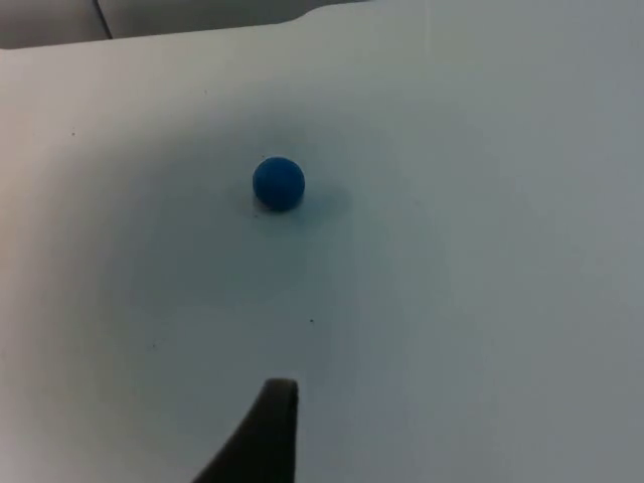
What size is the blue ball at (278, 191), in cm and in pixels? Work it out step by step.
Actual size ≈ 4.4 cm
Edges: (278, 157), (278, 210)
Size in pixels = 210 − 157 = 53 px
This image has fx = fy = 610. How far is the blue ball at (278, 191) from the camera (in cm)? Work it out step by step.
Depth = focal length × actual size / size in pixels = 610 × 4.4 / 53 = 50.6 cm
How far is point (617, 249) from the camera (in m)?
0.464
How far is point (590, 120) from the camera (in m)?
0.560
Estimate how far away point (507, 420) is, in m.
0.388
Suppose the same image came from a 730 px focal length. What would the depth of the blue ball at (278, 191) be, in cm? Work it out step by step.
Depth = focal length × actual size / size in pixels = 730 × 4.4 / 53 = 60.6 cm
